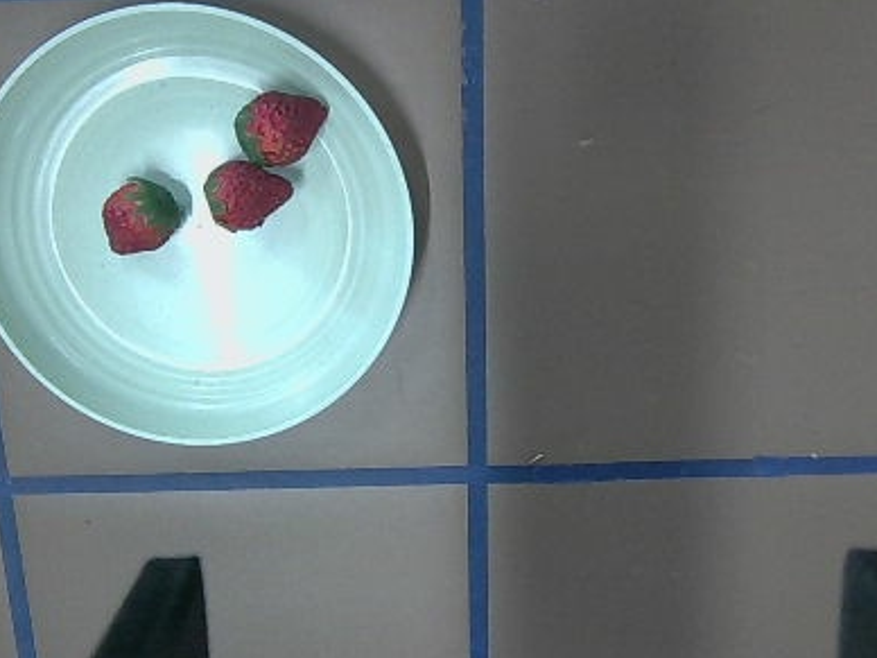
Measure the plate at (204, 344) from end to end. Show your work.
True span ≈ 20.0 cm
Edge pixels: (23, 60), (350, 388)
Span in the image = sqrt((350 - 23)^2 + (388 - 60)^2) = 463 px
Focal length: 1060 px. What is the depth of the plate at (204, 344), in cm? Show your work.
Distance from the camera = focal length * true span / span in the image = 1060 * 20.0 / 463 = 45.8 cm
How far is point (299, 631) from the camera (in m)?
0.555
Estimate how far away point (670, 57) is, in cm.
46.8
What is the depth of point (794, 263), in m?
0.495
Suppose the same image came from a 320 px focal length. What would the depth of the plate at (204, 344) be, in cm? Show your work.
Distance from the camera = focal length * true span / span in the image = 320 * 20.0 / 463 = 13.8 cm
